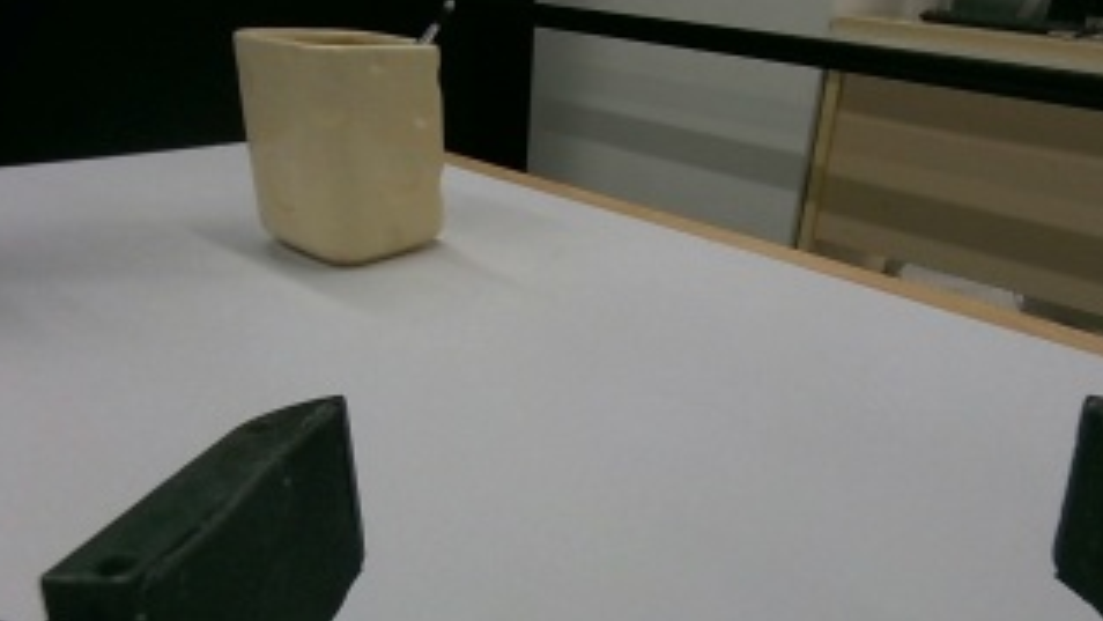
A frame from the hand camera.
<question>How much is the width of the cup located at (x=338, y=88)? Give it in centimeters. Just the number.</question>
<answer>9.7</answer>
